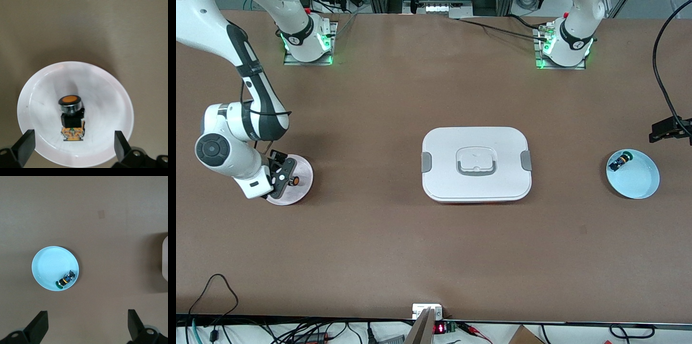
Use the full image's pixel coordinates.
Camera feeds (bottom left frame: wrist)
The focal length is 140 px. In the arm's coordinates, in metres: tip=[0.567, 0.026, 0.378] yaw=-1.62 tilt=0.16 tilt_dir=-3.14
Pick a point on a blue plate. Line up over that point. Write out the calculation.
Blue plate: at (49, 261)
Where the gripper would land: (93, 253)
Error right in the image ~ -0.180 m
Error up in the image ~ -0.031 m
Image right, in the arm's axes = (cos(yaw), sin(yaw)) = (cos(-1.62), sin(-1.62)) = (-0.049, -0.999)
Image up, in the arm's axes = (-sin(yaw), cos(yaw)) = (0.999, -0.049)
Move = error right * image right + error up * image up = -0.180 * (-0.049, -0.999) + (-0.031) * (0.999, -0.049) = (-0.022, 0.181) m
Target = tip + move = (0.567, 0.026) + (-0.022, 0.181) = (0.545, 0.207) m
Distance to move = sqrt((-0.022)**2 + 0.181**2) = 0.182 m
Lined up before the move (within 0.02 m)? 0.182 >= 0.02, so no
